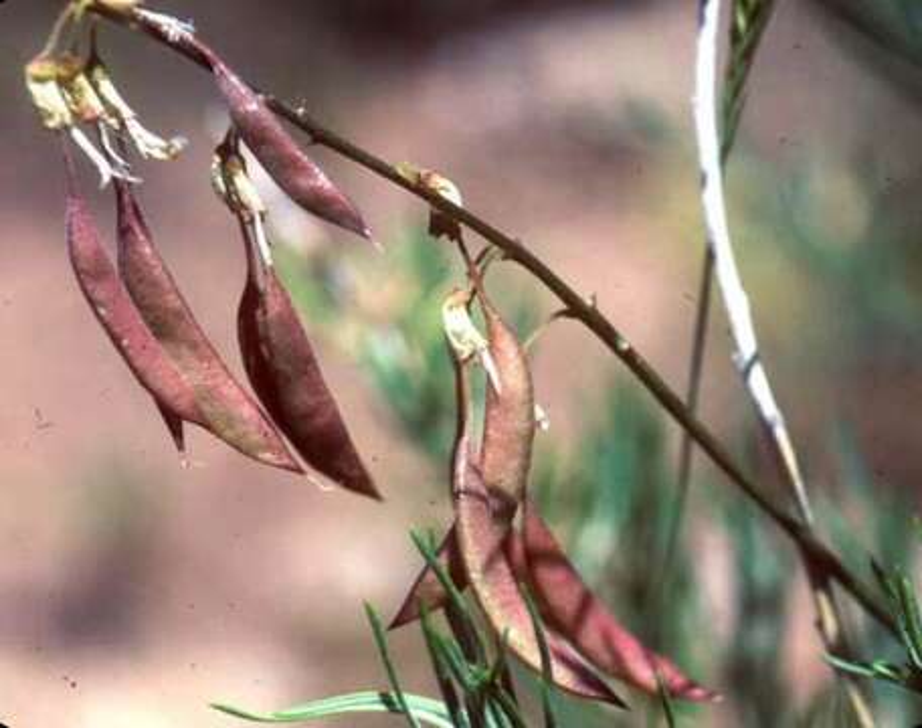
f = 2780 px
Could you estimate how far the plant stem at (552, 286) is from the camera? No need to be exact.
Answer: roughly 25 centimetres
